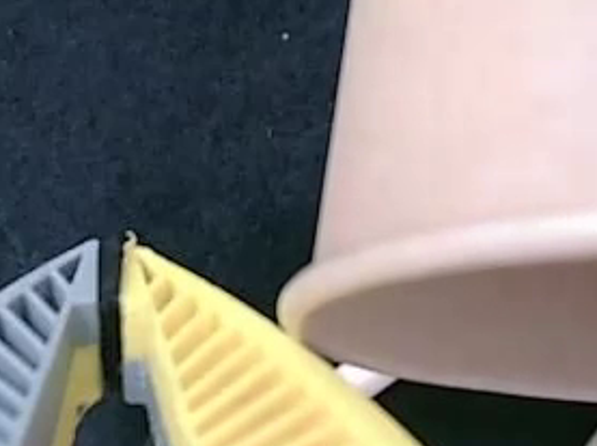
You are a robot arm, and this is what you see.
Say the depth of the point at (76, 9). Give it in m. around 0.136 metres
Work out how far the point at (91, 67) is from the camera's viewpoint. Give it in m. around 0.136 metres
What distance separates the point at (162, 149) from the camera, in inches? around 5.4 inches
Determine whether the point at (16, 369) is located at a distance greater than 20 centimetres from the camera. no
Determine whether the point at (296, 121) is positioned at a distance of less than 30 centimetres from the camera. yes
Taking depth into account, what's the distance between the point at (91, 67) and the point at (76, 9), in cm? around 0.9 centimetres
